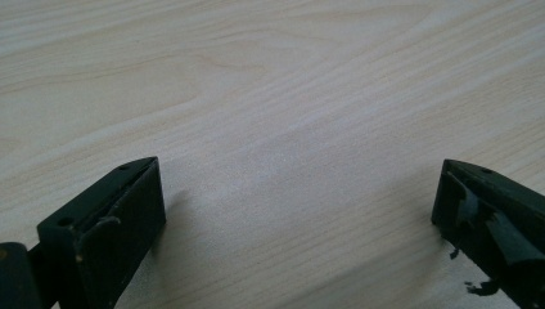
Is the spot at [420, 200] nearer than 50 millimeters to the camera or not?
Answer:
nope
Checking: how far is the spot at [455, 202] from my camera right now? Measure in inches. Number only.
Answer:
3.2
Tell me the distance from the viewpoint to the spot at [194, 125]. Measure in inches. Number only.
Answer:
4.9
